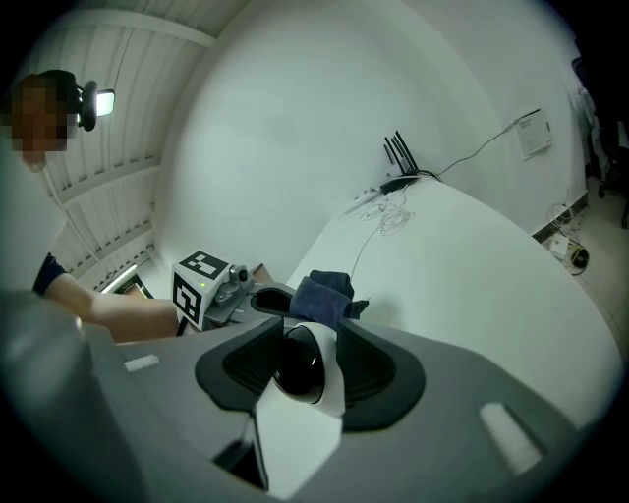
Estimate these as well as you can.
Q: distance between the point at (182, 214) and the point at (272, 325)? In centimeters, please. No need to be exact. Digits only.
247
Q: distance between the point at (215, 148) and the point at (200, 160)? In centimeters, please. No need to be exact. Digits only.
29
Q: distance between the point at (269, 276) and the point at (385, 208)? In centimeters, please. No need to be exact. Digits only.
141
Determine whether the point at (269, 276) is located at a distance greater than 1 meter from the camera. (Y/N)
Y
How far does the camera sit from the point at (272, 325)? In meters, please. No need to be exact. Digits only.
0.08
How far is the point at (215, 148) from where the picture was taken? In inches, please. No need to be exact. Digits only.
41
